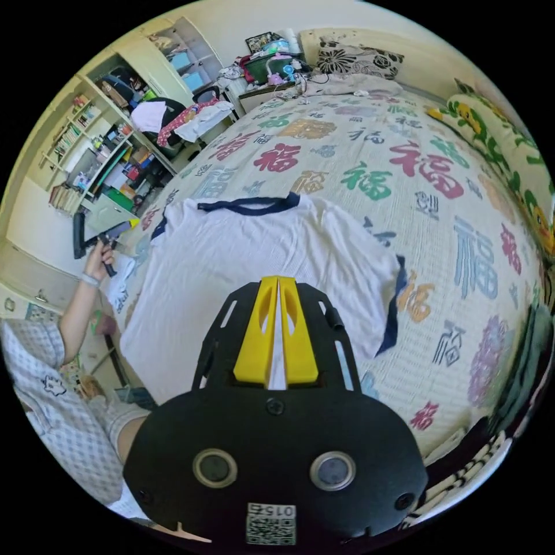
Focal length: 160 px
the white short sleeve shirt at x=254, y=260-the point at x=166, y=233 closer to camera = white short sleeve shirt at x=254, y=260
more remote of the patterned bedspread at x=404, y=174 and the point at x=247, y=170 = point at x=247, y=170
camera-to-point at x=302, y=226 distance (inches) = 11.5
